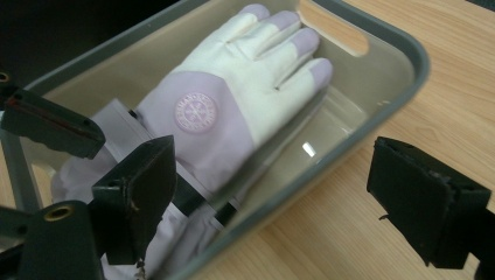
**Question:** In this image, is the round lilac badge narrower than 1 cm?
**Answer:** No.

**Question:** what is distance of the round lilac badge to the camera
**Answer:** 17.7 cm.

